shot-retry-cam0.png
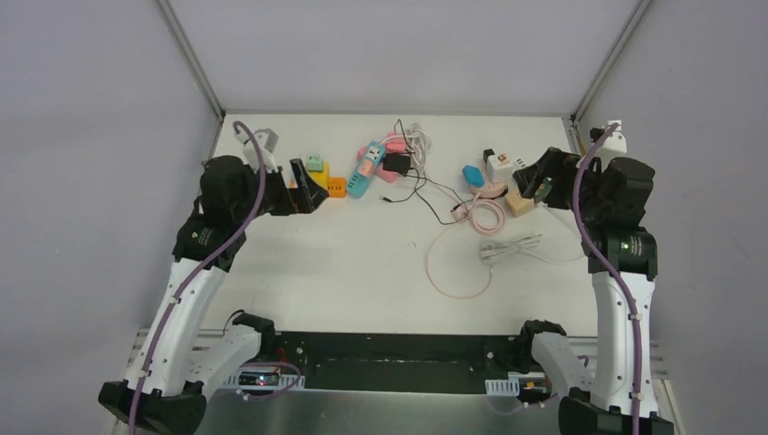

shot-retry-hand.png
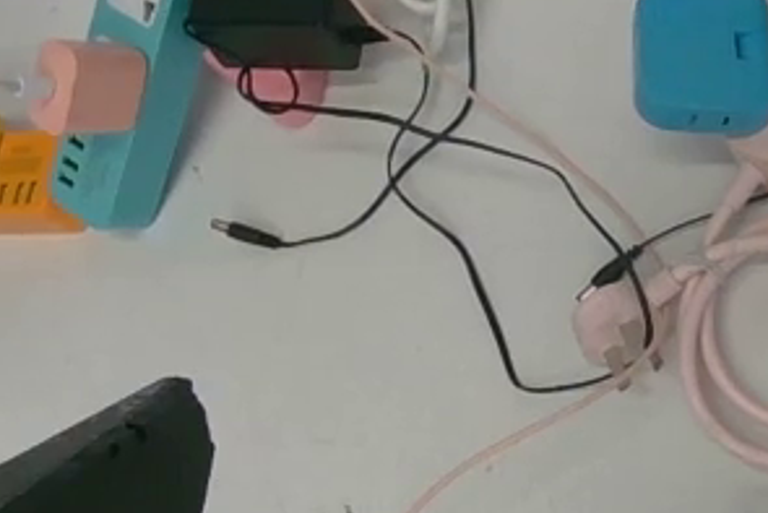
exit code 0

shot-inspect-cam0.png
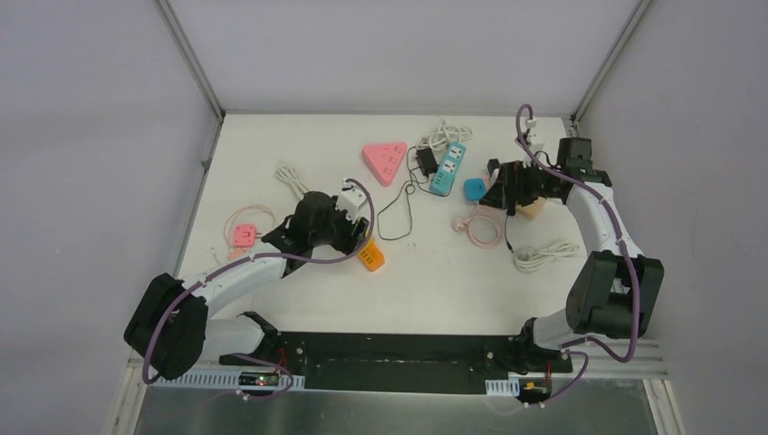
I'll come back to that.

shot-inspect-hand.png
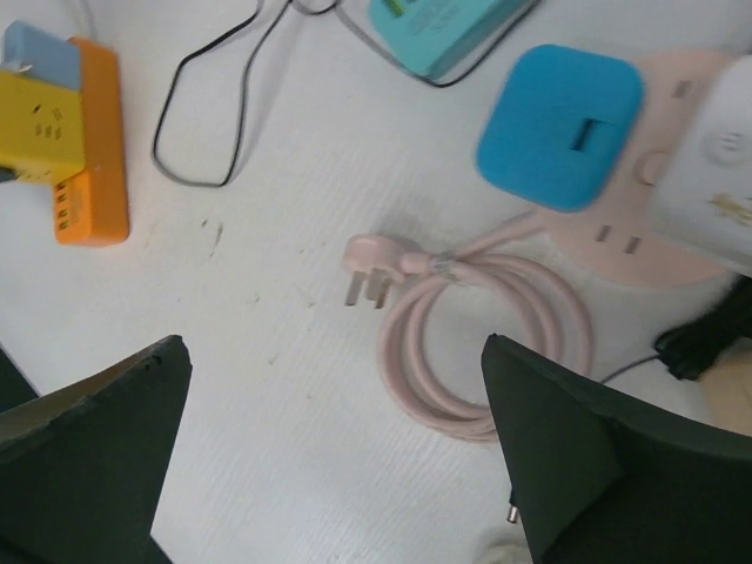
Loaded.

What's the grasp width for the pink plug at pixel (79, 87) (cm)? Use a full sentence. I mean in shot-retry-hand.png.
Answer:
To grasp the pink plug at pixel (79, 87), the gripper must open about 4.3 centimetres.
